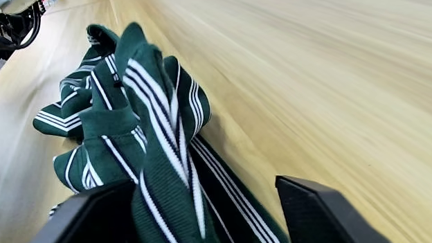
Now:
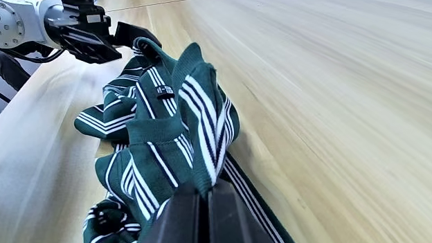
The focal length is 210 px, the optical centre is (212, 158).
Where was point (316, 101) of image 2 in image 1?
[287, 77]
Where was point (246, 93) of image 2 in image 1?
[218, 76]
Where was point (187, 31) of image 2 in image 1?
[153, 20]
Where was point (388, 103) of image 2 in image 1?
[358, 71]
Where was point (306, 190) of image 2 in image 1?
[282, 165]
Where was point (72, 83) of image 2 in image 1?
[34, 84]
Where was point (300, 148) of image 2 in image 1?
[275, 124]
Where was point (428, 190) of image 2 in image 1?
[403, 151]
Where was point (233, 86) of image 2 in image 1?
[204, 70]
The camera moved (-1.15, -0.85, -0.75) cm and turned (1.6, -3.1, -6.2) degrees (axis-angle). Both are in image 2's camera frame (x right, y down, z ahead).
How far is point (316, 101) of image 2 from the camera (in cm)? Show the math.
In image 1: (287, 77)
Lens distortion: small
With the camera's turn undone = (287, 77) rotated by (-1.6, 3.1, 6.2) degrees = (307, 91)
Shift in y = 91 - 101 = -10 px
Pixels from centre = 91 - 158 = -67 px
Depth = (focal length × move down - pixels from centre × move ahead) / shift = (210 × (-0.85) - (-67) × (-0.75)) / (-10) = (-178.5 - 50.25) / (-10) = -228.75 / (-10) = 22.9 cm
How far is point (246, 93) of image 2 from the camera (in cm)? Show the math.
In image 1: (218, 76)
Lens distortion: small
With the camera's turn undone = (218, 76) rotated by (-1.6, 3.1, 6.2) degrees = (238, 84)
Shift in y = 84 - 93 = -9 px, too small to triangulate
Depth ≈ 25.9 cm
